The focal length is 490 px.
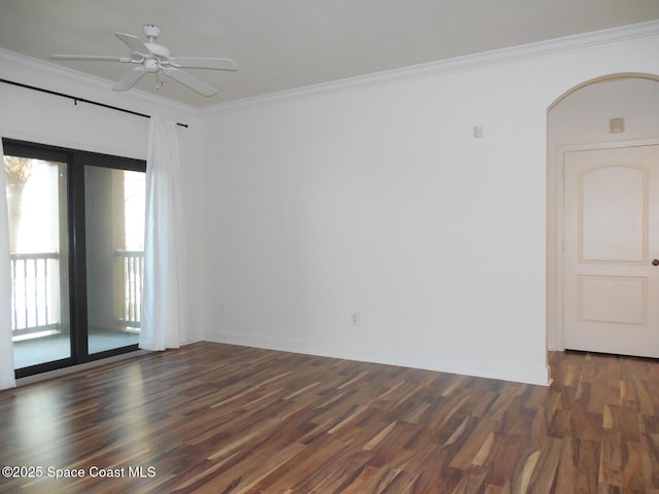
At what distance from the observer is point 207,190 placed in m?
5.81

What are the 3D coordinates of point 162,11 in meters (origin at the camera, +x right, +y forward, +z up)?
(-1.12, 3.26, 1.57)

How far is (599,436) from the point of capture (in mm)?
2916

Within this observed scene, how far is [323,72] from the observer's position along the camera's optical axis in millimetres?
4527

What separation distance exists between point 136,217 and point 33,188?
1.07 meters

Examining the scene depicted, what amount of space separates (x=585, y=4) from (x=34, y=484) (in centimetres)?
425

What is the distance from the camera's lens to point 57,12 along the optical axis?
3.27 meters

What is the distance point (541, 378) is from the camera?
396cm

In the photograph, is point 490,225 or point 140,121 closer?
point 490,225

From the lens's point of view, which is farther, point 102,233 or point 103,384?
point 102,233

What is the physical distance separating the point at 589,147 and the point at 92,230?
506 cm

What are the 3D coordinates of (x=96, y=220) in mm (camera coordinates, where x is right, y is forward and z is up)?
(-2302, 4805, 259)

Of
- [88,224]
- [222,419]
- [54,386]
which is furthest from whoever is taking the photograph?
[88,224]

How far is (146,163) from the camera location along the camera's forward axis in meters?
5.18

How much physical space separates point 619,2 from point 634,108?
1.95 meters

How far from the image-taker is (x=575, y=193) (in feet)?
16.7

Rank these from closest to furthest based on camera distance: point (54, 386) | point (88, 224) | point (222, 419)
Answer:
point (222, 419) < point (54, 386) < point (88, 224)

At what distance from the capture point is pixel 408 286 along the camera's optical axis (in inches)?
179

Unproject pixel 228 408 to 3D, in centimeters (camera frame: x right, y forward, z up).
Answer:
(-72, 347, -115)

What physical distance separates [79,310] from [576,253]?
197 inches

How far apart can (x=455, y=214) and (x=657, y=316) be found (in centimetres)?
232

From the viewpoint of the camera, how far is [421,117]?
14.7 ft
